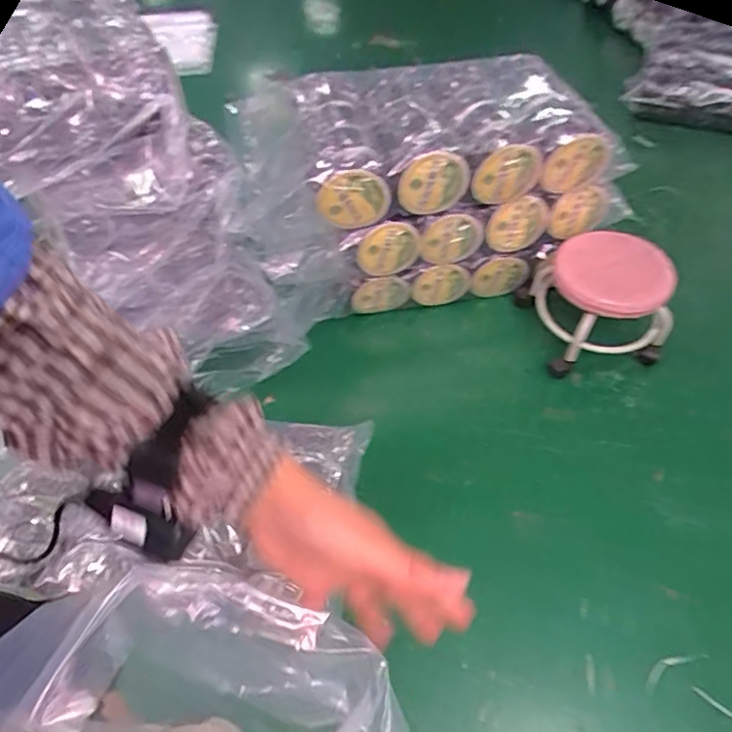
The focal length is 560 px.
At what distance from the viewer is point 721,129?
204.6 centimetres

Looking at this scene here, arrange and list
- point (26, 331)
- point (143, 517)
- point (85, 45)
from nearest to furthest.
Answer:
point (26, 331) → point (143, 517) → point (85, 45)

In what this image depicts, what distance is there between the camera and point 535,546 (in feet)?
3.856

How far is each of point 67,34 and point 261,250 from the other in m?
0.589

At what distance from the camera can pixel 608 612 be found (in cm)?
108.0

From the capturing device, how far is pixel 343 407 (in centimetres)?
146.5

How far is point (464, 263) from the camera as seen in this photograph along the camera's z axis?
4.676 feet

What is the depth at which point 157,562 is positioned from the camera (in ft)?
1.168

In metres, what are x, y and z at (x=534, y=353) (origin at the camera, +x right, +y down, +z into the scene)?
(0.426, -0.031, 1.425)

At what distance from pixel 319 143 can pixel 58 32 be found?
591mm

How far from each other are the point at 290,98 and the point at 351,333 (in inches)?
23.97

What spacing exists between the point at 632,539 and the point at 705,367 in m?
0.498

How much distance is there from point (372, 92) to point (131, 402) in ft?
4.131

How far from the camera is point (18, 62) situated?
1.092 metres

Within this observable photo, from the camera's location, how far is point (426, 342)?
147.3 cm

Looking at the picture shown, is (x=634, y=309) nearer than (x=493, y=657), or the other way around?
(x=493, y=657)

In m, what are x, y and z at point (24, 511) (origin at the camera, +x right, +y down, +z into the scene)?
(-0.638, 0.272, 1.054)

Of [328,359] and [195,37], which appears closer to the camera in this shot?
[328,359]

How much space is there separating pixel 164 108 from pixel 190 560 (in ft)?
3.216

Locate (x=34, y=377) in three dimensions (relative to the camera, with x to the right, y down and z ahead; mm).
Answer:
(-189, 6, 321)

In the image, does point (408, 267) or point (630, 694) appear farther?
point (408, 267)

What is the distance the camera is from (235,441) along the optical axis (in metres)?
0.328

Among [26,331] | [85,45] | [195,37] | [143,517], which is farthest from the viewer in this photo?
[195,37]
